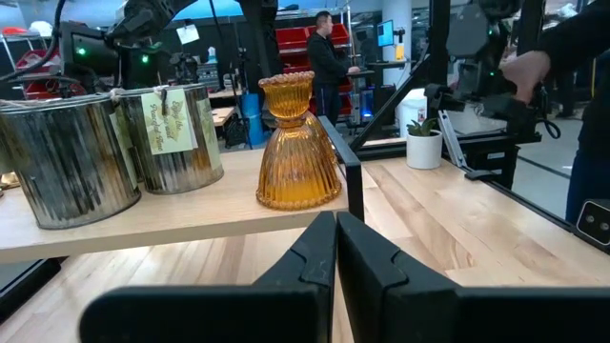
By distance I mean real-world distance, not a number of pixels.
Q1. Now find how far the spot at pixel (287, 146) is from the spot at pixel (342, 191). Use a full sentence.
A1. The 3D distance between the spot at pixel (342, 191) and the spot at pixel (287, 146) comes to 5.4 cm.

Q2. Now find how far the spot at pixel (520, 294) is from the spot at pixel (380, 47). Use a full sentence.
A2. The 3D distance between the spot at pixel (380, 47) and the spot at pixel (520, 294) comes to 381.7 cm.

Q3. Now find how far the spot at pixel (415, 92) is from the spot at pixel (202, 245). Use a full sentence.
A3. The 3D distance between the spot at pixel (202, 245) and the spot at pixel (415, 92) comes to 61.6 cm.

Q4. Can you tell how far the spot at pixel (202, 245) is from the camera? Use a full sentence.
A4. From the viewpoint of this photo, the spot at pixel (202, 245) is 48.6 cm away.

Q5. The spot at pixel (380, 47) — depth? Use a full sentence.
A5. In camera coordinates, the spot at pixel (380, 47) has a depth of 347.2 cm.

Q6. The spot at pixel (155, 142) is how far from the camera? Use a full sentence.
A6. The camera sees the spot at pixel (155, 142) at a depth of 25.7 cm.

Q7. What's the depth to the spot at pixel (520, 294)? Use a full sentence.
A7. In camera coordinates, the spot at pixel (520, 294) has a depth of 3.5 cm.

